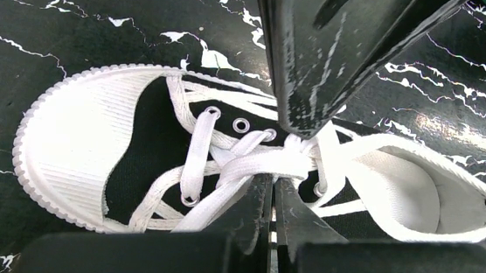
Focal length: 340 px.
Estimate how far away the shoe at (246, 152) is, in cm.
16.3
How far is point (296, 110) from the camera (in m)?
0.10
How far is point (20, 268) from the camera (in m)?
0.03
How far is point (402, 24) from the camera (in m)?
0.09
